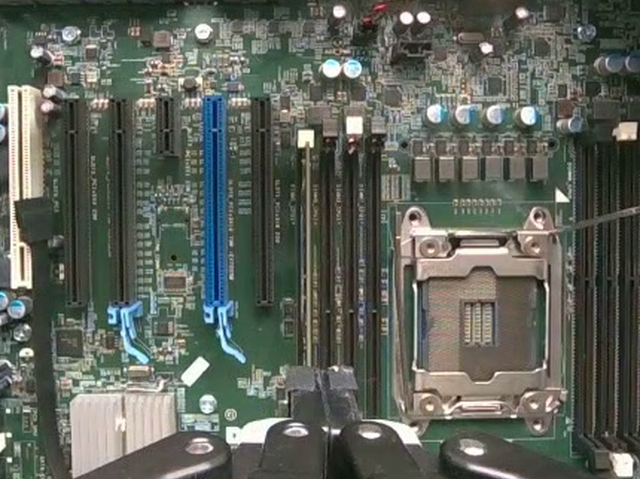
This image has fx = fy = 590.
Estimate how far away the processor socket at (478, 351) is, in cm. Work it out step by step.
Actual size ~ 8.3 cm
Edges: (477, 418), (480, 230)
Size in pixels = sqrt((480 - 477)**2 + (418 - 230)**2) = 188 px
Depth = focal length * actual size / size in pixels = 590 * 8.3 / 188 = 26.0 cm
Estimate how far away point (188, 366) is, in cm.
26.2
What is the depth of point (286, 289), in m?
0.26
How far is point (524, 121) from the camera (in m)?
0.25
